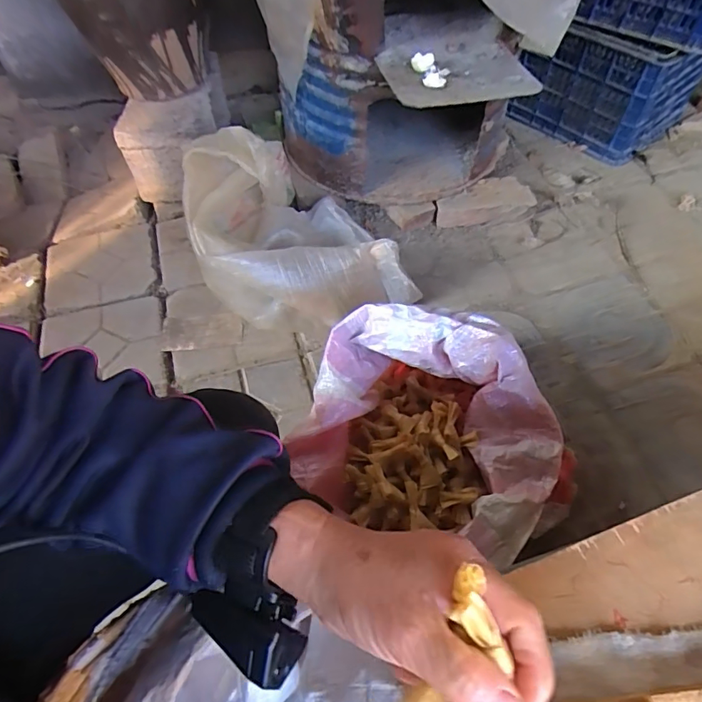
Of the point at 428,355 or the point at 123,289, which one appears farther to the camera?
the point at 123,289

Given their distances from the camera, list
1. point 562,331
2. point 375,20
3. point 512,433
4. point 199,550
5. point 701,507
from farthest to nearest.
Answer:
point 562,331, point 375,20, point 512,433, point 701,507, point 199,550

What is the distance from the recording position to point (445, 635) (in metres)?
0.210

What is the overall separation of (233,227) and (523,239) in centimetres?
66.1

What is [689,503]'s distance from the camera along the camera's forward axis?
1.089 ft

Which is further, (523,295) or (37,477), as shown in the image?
(523,295)

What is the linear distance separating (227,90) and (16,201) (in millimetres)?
697

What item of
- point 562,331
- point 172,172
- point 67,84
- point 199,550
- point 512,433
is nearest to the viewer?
point 199,550

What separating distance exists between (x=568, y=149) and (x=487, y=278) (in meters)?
0.514

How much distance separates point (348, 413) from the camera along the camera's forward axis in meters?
0.570

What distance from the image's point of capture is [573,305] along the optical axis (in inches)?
39.95

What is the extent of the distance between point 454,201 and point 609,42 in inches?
19.85

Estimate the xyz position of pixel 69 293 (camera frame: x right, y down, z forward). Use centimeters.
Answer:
(-60.2, -12.2, 101.5)

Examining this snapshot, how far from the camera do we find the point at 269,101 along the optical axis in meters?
1.390

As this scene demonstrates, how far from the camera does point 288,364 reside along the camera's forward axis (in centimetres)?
92.6

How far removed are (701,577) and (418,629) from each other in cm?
21.9

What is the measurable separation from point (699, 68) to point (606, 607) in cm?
141.3

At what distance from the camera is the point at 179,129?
1.023 meters

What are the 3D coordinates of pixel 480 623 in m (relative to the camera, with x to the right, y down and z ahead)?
(0.056, 0.118, 0.206)

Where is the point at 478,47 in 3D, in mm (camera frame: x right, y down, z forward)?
(229, -542, 848)

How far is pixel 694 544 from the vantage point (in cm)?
31.7

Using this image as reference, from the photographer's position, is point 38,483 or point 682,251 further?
point 682,251

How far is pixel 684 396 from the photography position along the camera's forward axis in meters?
0.883
